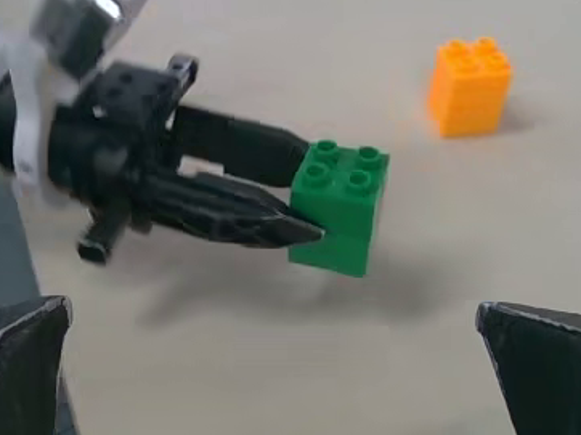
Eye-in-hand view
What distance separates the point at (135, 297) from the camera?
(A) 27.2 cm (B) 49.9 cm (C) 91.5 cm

A

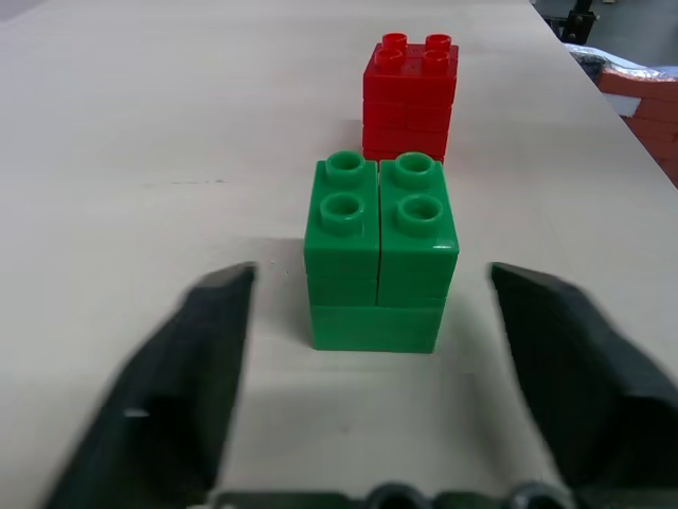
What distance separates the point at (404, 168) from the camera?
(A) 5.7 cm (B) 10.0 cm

B

